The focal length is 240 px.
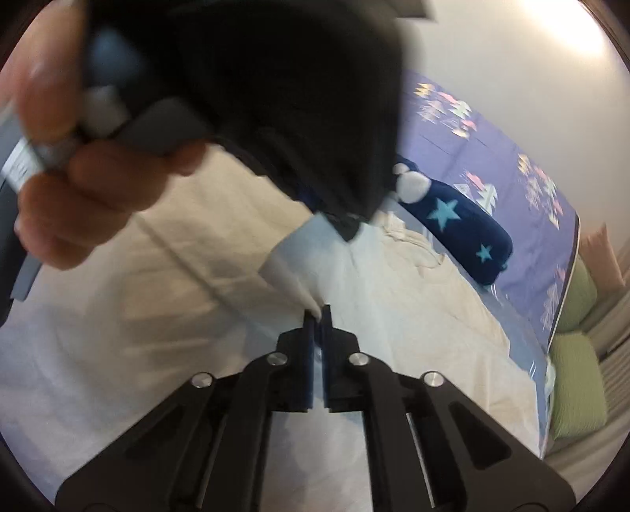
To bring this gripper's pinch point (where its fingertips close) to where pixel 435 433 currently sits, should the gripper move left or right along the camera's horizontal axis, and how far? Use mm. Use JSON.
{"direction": "right", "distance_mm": 32}

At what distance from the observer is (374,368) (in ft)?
0.238

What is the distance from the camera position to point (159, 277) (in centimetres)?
11.4

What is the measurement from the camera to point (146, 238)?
12.4 centimetres

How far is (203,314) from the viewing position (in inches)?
4.51

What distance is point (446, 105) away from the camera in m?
0.841

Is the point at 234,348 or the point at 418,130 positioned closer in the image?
the point at 234,348

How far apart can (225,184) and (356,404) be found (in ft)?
0.611

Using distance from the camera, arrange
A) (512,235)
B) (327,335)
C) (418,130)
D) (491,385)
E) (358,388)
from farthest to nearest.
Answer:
(418,130)
(512,235)
(491,385)
(327,335)
(358,388)

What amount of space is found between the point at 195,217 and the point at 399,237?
208 millimetres

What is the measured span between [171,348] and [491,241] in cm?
39.7

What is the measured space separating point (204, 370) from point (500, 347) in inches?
11.85

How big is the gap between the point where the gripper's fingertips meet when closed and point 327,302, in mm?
10

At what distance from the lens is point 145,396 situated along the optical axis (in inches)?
2.83

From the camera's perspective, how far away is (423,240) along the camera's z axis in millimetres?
279

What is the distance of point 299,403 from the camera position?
6.8 cm

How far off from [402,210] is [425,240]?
0.291ft

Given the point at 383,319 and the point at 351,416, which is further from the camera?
the point at 383,319

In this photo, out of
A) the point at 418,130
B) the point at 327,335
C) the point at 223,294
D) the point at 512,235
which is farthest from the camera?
the point at 418,130

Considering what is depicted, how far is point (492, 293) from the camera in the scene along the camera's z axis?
332mm

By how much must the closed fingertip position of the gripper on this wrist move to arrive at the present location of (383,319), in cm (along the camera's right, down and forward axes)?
(4.8, 1.5, 3.8)

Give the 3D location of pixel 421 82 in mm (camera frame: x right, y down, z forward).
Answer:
(516, -815, 883)

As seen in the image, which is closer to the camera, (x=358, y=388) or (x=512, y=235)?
(x=358, y=388)

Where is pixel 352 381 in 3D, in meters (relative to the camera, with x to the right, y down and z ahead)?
(0.012, 0.045, 0.073)

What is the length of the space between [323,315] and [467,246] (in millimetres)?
309

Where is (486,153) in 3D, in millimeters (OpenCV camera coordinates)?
(716, -403, 763)

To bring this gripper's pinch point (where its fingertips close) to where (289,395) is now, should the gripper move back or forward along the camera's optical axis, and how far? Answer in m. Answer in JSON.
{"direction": "back", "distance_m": 0.059}
